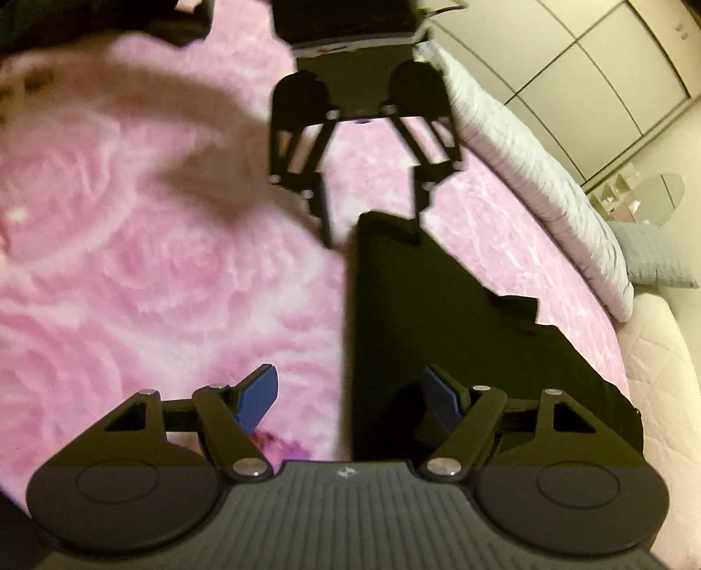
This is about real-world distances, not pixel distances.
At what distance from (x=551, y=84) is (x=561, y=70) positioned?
0.422 feet

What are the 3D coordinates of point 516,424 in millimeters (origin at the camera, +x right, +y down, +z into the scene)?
(48, 38, 84)

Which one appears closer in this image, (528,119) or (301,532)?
(301,532)

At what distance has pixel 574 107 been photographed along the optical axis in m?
1.41

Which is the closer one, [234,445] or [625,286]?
[234,445]

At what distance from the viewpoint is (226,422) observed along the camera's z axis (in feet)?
0.24

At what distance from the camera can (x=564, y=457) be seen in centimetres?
5.4

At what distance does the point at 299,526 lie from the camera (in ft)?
0.14

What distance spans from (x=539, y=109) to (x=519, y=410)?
2.17 m

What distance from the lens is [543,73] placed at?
53.50 inches

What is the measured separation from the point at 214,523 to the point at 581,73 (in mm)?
2304

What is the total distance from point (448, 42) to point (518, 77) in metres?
0.47

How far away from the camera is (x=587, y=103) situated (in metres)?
1.35

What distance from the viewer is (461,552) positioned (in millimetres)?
36

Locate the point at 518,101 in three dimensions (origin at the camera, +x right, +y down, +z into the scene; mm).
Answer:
(1001, -1214, 1551)

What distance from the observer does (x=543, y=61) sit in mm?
1301

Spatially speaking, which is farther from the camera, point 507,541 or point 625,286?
point 625,286
